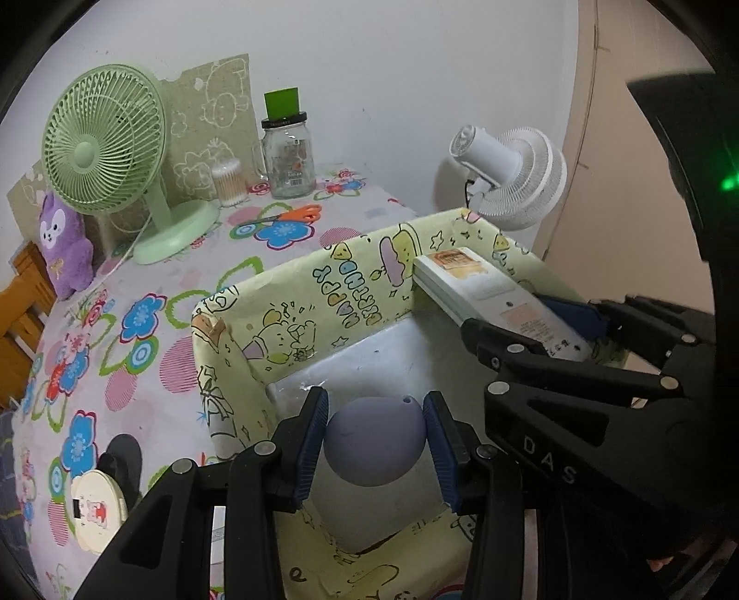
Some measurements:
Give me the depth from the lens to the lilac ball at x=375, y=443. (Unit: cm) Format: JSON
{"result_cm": 10.1}
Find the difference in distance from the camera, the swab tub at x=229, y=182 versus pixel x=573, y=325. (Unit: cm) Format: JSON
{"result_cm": 27.5}
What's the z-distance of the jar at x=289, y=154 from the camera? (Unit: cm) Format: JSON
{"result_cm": 36.9}
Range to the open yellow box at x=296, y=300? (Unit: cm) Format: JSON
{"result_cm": 15.8}
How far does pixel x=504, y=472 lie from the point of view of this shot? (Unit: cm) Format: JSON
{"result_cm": 6.3}
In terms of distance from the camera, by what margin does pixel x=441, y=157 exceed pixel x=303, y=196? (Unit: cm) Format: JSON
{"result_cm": 22.5}
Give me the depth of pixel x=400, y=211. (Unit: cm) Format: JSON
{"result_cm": 38.5}
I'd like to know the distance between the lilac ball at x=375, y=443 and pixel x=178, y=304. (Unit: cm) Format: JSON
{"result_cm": 29.0}
